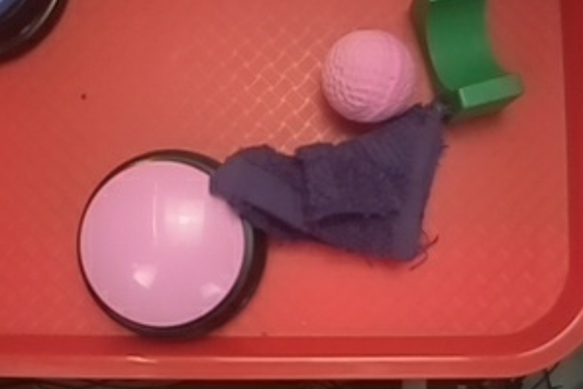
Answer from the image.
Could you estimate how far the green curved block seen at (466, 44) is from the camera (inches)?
Around 12.0 in.
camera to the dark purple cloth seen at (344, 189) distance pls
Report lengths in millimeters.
Around 280 mm.
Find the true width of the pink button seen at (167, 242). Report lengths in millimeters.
Around 68 mm.
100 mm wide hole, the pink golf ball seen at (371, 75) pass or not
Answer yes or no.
Yes.
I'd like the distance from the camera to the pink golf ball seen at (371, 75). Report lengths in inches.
Around 10.9 in.
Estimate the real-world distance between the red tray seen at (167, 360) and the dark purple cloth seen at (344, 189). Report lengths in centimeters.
Around 11.1 cm.
